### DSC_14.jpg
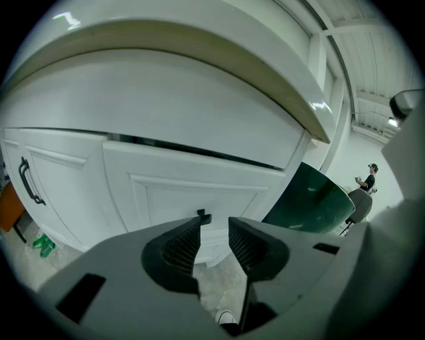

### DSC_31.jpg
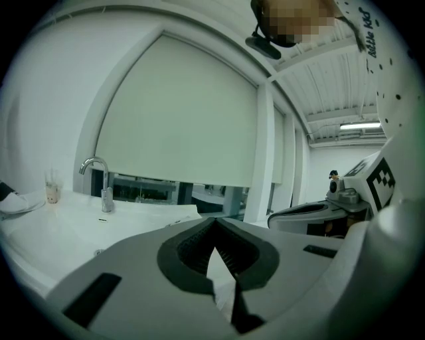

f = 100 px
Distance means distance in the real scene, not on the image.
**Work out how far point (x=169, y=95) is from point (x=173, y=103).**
Somewhere around 0.088 metres.

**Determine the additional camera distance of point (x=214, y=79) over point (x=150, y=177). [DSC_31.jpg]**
It's 0.237 metres deeper.

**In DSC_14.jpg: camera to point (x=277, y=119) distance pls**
It's about 0.127 metres away.

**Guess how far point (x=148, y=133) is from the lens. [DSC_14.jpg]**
The camera is 0.095 metres from point (x=148, y=133).

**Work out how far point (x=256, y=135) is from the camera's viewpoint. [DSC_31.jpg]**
Approximately 1.248 metres.

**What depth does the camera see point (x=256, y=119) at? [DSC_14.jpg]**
About 0.120 metres from the camera.

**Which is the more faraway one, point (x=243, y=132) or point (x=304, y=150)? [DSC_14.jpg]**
Point (x=304, y=150) is further away.

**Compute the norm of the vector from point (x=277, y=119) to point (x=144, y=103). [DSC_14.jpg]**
About 0.172 metres apart.

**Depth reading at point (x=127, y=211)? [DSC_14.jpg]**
Roughly 0.137 metres.

